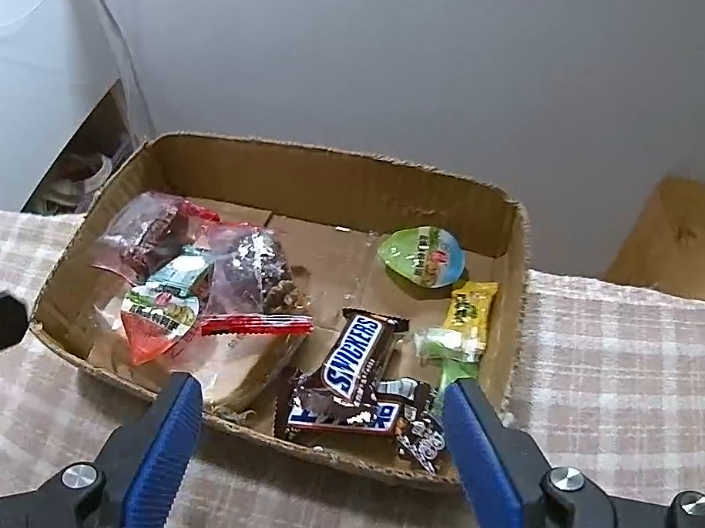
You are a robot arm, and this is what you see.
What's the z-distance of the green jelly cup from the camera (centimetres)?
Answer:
~27.6 cm.
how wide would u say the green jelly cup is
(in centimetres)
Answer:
~5.2 cm.
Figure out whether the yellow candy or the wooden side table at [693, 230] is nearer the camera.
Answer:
The yellow candy.
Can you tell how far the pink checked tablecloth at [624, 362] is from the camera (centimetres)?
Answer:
~24.8 cm.
